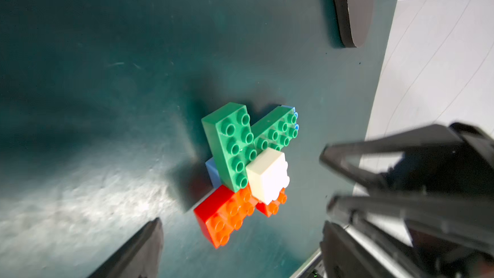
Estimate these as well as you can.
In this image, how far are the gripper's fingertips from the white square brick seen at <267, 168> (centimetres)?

6.0 centimetres.

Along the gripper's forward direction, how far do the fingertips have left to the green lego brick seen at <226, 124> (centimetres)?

5.5 centimetres.

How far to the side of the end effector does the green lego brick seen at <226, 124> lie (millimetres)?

12 millimetres left.

